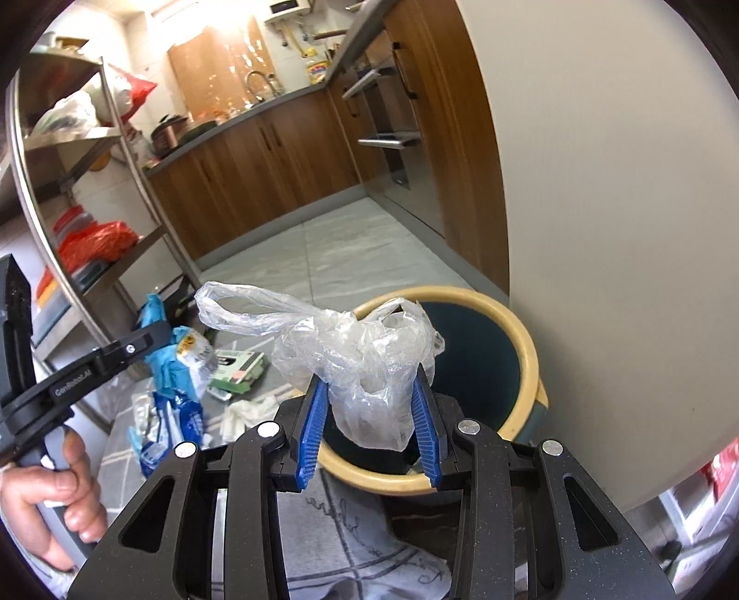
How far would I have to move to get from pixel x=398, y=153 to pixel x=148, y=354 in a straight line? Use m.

0.865m

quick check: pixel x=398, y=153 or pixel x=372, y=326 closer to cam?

Pixel x=372, y=326

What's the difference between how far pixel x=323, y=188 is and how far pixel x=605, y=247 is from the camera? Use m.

1.445m

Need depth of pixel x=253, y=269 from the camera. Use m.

1.355m

